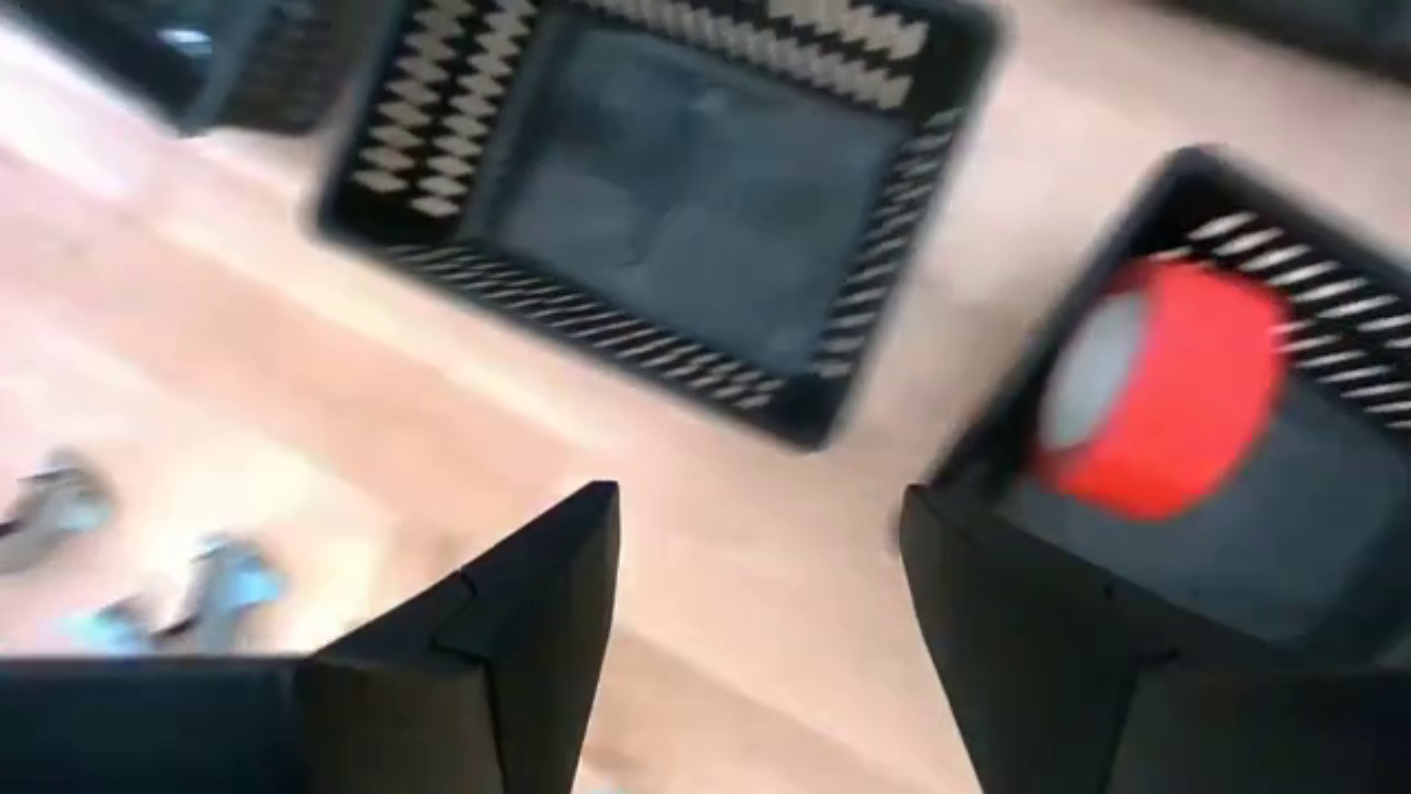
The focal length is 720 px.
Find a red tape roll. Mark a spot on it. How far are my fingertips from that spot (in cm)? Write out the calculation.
Where the fingertips would meet: at (771, 519), depth ≈ 10.9 cm
Red tape roll: at (1169, 371), depth ≈ 15.7 cm
Ahead = object depth - fingertip depth = 15.7 - 10.9 = 4.8 cm
Right of the fingertips ≈ 9.3 cm
Down from the fingertips ≈ -2.4 cm
Distance = √(ahead² + right² + down²) = √(4.8² + 9.3² + (-2.4)²) = 10.7 cm
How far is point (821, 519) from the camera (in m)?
0.226
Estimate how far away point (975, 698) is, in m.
0.084
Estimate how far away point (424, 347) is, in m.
0.247
